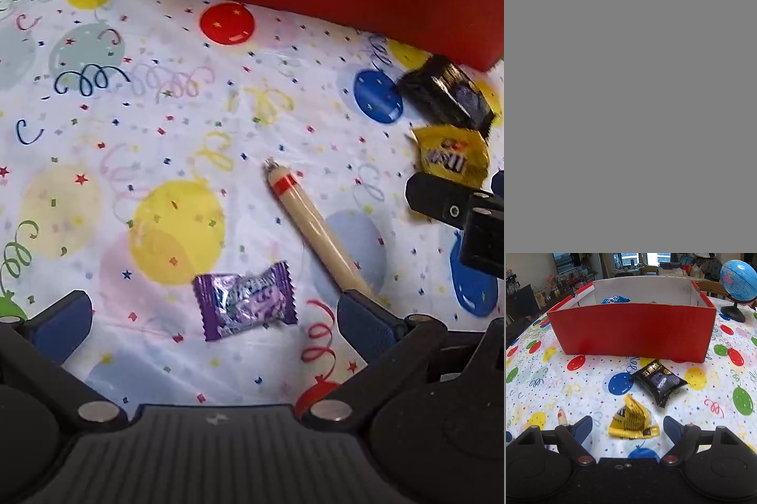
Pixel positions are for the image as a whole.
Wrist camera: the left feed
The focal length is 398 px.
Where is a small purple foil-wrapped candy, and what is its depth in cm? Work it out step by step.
Pixel: (245, 300)
Opposite edges: (199, 309), (293, 289)
Size in the image = √((293 - 199)² + (309 - 289)²) = 96 px
True size ≈ 4.2 cm
Depth = focal length · true size / size in the image = 398 · 4.2 / 96 = 17.4 cm
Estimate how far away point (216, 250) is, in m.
0.18
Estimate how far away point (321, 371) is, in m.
0.17
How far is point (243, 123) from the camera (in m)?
0.21
